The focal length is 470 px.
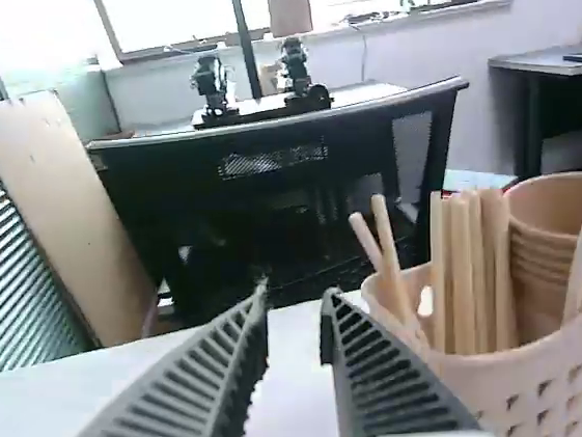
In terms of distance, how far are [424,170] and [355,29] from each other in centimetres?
121.9

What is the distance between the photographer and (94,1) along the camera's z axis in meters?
1.551

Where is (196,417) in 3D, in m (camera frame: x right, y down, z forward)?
(-0.016, 0.034, 0.082)

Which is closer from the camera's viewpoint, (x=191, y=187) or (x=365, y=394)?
(x=365, y=394)

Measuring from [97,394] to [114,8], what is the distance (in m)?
1.531

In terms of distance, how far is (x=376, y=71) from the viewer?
169.6cm

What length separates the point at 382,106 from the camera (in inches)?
20.12

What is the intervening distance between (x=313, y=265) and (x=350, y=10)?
136.6cm

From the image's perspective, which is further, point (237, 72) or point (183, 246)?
point (237, 72)

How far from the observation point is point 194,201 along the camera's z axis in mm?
544

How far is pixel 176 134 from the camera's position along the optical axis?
19.80 inches

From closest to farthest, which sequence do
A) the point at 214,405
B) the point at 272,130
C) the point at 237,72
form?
the point at 214,405, the point at 272,130, the point at 237,72

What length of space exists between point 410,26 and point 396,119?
1.290 meters

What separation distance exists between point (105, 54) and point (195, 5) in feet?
1.154

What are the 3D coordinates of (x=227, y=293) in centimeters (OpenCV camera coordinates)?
(-8.3, 9.8, 62.0)

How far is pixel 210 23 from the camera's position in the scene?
1.615 metres

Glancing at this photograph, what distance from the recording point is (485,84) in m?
1.754

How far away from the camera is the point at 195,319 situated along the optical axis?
0.626 m

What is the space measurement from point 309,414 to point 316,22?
63.32 inches

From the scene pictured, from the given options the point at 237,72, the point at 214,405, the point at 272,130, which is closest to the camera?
the point at 214,405

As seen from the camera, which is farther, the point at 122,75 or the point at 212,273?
the point at 122,75

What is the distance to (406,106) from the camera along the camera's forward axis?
20.27 inches

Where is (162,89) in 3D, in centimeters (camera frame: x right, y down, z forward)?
(-45.1, -45.1, 163.9)
